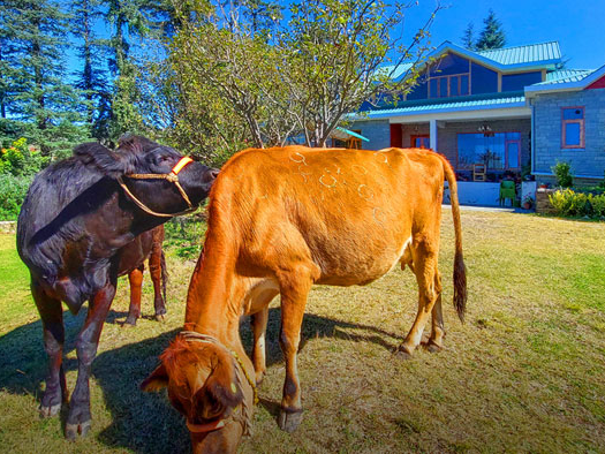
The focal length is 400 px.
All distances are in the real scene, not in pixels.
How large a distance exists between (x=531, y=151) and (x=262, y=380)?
1763 centimetres

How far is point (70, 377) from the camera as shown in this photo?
3857 mm

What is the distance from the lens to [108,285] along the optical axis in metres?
3.34

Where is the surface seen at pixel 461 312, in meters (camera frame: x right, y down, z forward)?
(1.74, 0.94, 4.36)

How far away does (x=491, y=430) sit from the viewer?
2913mm

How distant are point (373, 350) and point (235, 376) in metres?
2.40

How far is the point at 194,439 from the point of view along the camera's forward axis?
6.78 ft

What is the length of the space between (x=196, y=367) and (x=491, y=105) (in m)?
18.5

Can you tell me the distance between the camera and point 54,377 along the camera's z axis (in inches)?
131

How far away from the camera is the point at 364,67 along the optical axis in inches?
279

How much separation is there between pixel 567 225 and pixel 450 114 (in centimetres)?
883

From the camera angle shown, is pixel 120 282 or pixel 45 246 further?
pixel 120 282

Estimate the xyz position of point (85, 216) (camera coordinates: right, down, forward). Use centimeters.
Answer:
(-172, -9, 313)

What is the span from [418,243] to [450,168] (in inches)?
37.0

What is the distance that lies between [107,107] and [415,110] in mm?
20622

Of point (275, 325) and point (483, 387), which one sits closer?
point (483, 387)

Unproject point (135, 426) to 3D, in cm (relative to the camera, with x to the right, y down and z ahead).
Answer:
(-129, 154, 304)

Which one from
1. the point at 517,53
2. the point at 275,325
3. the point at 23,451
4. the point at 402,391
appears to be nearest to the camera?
the point at 23,451

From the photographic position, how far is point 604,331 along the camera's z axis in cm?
445

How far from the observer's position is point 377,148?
2085 cm

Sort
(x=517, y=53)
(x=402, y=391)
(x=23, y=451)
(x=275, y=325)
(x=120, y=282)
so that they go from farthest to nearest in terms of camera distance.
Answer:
(x=517, y=53)
(x=120, y=282)
(x=275, y=325)
(x=402, y=391)
(x=23, y=451)

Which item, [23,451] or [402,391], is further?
[402,391]

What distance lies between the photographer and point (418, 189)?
4032mm
